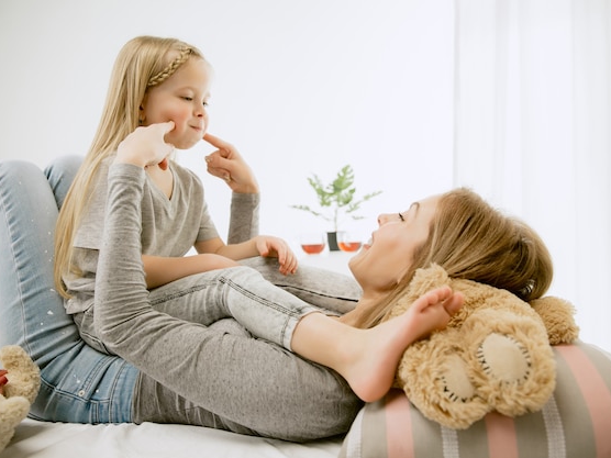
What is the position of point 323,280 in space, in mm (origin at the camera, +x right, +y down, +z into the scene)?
(46, 133, 1352)

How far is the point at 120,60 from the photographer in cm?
147

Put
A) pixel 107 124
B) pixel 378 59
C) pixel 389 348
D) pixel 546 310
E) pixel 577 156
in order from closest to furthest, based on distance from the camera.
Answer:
pixel 389 348 → pixel 546 310 → pixel 107 124 → pixel 577 156 → pixel 378 59

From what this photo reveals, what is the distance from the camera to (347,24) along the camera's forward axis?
348cm

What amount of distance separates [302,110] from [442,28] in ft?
3.34

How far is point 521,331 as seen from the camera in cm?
68

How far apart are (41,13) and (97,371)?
325 centimetres

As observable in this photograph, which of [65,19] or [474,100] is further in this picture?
[65,19]

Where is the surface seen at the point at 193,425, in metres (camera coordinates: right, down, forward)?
(-0.22, 0.39, 1.02)

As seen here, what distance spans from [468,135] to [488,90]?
0.26m

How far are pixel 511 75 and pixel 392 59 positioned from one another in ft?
2.83

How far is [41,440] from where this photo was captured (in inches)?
38.2

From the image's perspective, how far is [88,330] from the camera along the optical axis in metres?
1.22

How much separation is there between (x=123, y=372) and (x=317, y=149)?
2628 mm

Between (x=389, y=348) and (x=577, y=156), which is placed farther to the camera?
(x=577, y=156)

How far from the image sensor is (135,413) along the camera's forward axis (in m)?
1.05

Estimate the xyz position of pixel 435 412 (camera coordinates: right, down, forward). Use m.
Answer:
(0.17, 0.23, 0.67)

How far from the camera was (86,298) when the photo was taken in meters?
1.24

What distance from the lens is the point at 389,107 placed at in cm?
344

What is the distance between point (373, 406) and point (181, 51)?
1119 millimetres

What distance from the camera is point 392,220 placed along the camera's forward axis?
1.12 metres

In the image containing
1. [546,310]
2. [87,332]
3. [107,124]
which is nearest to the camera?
[546,310]

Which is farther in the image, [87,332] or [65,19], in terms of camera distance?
[65,19]
